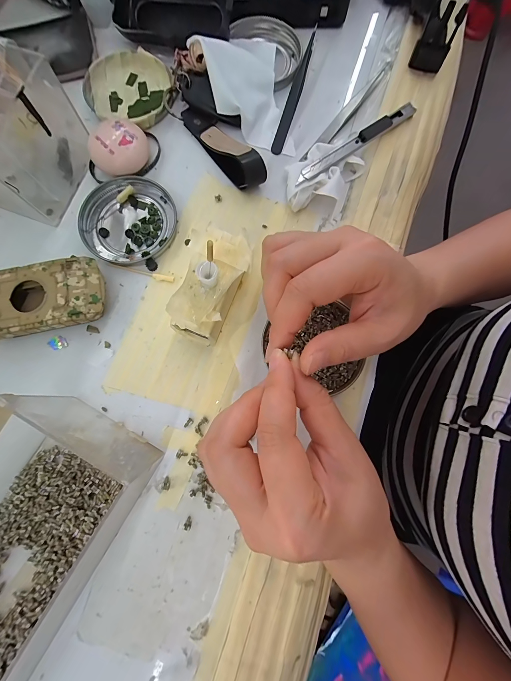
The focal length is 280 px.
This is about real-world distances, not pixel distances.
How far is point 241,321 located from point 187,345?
48 millimetres

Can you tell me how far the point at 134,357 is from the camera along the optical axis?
221mm

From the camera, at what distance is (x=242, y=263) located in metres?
0.200

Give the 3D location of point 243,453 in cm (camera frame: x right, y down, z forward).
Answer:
(-0.5, 5.1, 12.6)

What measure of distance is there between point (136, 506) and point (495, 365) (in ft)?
0.885

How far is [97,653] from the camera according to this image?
0.186 m

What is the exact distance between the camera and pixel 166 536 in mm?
199

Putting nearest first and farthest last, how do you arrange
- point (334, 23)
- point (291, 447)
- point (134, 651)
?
point (291, 447)
point (134, 651)
point (334, 23)

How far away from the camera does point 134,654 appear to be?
0.186 meters

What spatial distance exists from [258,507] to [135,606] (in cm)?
15.5

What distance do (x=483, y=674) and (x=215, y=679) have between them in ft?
0.597

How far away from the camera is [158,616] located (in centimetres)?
18.9

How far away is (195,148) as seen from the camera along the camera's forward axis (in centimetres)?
25.4

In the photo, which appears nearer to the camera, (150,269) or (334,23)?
(150,269)

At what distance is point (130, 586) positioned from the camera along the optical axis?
0.192 m

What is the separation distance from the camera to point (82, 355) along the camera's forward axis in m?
0.221

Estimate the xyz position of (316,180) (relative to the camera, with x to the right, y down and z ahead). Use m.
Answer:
(0.052, -0.136, 0.234)

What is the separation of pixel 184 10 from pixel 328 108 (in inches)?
6.47

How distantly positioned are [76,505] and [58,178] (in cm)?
25.5

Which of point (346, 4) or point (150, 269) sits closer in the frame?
point (150, 269)

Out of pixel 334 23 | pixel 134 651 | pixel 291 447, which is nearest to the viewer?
pixel 291 447

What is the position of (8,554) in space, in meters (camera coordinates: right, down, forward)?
(-0.170, 0.147, 0.190)

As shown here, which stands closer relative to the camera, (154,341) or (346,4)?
(154,341)
